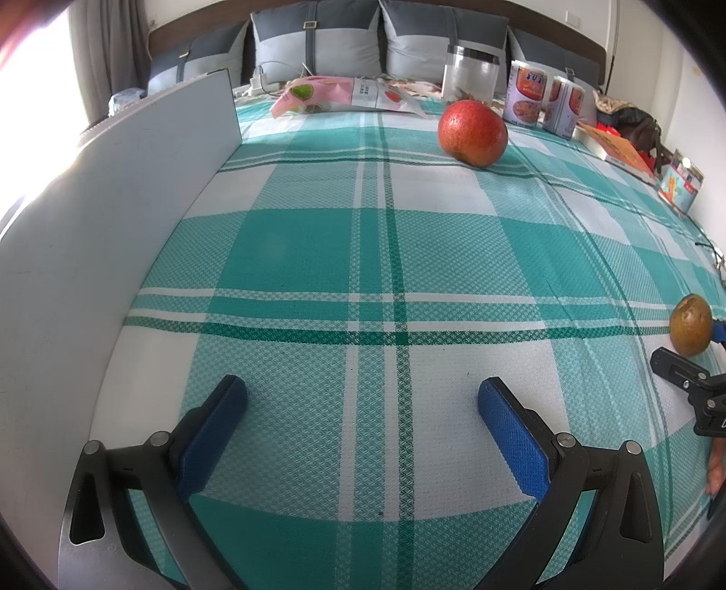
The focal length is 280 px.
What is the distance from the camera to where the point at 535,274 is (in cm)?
14.9

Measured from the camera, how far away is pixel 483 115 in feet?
0.616

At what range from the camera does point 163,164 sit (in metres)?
0.151

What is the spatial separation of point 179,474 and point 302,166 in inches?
9.42

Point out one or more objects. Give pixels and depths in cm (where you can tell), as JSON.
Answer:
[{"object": "white board", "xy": [113, 190]}, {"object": "red apple-like fruit", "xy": [472, 132], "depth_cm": 19.6}, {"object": "snack bag", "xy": [345, 93], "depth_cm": 30.7}]

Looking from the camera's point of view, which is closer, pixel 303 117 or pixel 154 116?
pixel 154 116

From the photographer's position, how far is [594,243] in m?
0.170

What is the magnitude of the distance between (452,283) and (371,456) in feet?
0.314

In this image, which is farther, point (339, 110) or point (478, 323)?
point (339, 110)

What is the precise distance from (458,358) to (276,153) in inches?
9.89

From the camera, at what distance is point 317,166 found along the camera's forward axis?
0.737ft

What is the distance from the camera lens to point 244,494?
8.3 cm

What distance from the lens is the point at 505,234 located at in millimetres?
170

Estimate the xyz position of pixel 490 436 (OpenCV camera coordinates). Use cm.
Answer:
(5.4, 5.7, 9.7)

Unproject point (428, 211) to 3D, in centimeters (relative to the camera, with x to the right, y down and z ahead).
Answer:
(4.7, -6.0, 18.2)

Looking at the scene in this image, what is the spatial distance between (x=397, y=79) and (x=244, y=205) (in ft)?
3.739

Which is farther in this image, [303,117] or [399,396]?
[303,117]

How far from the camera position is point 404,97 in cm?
32.8
